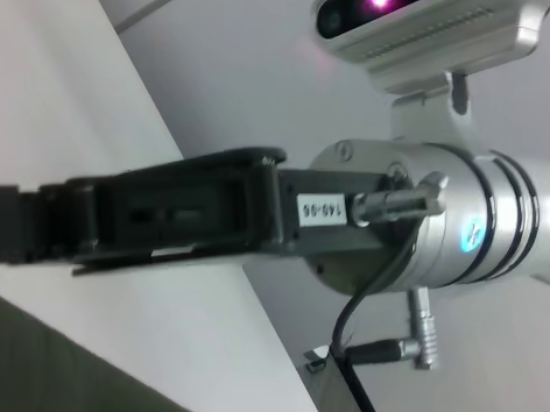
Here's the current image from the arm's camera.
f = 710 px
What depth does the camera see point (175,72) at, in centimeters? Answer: The depth is 63.8 cm.
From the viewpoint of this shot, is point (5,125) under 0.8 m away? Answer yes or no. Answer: yes
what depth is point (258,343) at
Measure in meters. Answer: Estimated at 0.608 m.
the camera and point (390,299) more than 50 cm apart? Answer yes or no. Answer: yes
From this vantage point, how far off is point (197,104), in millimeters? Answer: Estimated at 643 mm.
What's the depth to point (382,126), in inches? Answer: Somewhere near 24.2 in.
